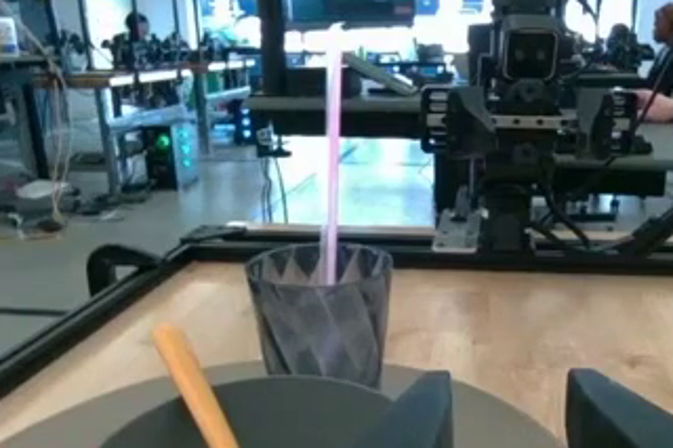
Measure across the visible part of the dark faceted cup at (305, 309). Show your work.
True span ≈ 8.1 cm
Edge pixels: (255, 304), (385, 317)
Apparent span = √((385 - 255)² + (317 - 304)²) = 131 px
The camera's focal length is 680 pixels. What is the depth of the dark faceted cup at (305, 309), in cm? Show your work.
Depth = focal length × true span / apparent span = 680 × 8.1 / 131 = 42.0 cm
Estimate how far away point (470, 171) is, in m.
0.741
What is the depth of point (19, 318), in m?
2.766
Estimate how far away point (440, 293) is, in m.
0.721
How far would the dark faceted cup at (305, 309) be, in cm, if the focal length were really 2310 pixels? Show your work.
Depth = focal length × true span / apparent span = 2310 × 8.1 / 131 = 142.8 cm
